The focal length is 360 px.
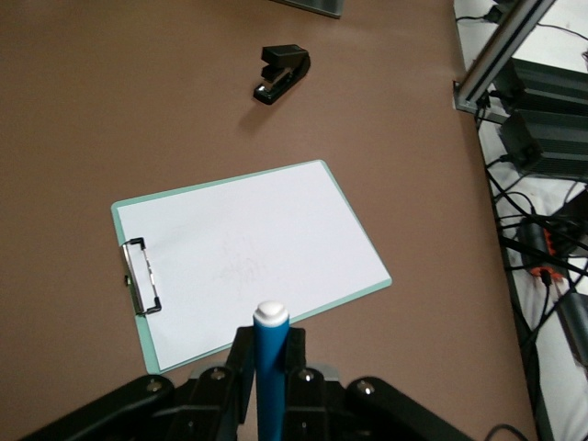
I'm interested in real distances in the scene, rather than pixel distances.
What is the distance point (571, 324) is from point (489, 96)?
1.650 ft

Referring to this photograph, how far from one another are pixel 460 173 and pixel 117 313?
0.564 metres

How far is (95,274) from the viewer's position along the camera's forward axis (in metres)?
0.399

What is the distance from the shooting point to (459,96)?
2.386 feet

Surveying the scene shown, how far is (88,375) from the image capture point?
0.346 metres

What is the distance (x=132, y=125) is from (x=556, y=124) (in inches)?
29.49

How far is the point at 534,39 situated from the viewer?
997 millimetres

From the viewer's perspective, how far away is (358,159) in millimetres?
580

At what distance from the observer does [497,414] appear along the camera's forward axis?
0.407m

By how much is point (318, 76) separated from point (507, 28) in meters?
0.335

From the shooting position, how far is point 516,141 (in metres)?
0.662

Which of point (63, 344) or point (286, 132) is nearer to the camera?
point (63, 344)

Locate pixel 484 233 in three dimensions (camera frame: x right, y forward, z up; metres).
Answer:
(0.294, 0.551, -0.018)

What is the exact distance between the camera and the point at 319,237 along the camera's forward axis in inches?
19.03

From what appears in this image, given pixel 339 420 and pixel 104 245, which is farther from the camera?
pixel 104 245

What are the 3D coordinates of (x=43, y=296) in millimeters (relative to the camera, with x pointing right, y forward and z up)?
(-270, 376, -79)

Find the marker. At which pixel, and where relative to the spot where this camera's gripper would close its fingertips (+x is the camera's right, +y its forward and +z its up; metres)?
(271, 367), offset (0.001, -0.018, 0.000)

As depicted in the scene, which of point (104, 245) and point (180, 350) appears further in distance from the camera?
point (104, 245)
